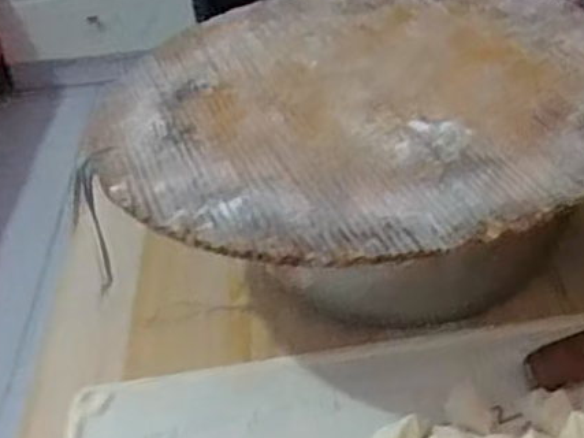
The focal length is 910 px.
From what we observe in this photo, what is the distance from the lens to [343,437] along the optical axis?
513 mm

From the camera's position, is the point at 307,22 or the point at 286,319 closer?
the point at 286,319

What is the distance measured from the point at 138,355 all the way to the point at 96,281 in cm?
6.1

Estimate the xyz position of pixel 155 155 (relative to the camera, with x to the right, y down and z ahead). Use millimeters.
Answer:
(-81, -38, 550)

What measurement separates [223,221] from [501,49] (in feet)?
0.81

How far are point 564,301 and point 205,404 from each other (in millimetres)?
238

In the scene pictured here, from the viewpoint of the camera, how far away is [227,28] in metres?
0.70

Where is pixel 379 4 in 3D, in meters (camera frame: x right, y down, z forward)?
(0.068, -0.166, 0.700)

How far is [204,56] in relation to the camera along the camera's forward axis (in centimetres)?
65.7

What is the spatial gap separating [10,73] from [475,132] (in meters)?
1.80

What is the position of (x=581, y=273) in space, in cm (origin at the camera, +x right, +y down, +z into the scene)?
(19.6, 3.7, 60.1)

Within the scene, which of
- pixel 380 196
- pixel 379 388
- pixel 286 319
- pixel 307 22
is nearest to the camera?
pixel 380 196

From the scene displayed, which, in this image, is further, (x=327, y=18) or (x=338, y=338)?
(x=327, y=18)

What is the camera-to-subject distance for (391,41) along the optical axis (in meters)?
0.64

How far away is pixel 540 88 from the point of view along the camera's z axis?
1.840ft

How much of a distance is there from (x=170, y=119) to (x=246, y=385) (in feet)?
0.57

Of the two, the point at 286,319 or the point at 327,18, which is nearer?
the point at 286,319

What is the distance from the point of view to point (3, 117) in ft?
6.68

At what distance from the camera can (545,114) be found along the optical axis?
530 mm

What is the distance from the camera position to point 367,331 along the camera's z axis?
57.1 cm

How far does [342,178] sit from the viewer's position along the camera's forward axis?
19.79 inches

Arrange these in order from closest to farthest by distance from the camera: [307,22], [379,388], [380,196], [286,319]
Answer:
[380,196]
[379,388]
[286,319]
[307,22]

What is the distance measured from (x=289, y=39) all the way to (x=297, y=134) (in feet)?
0.47
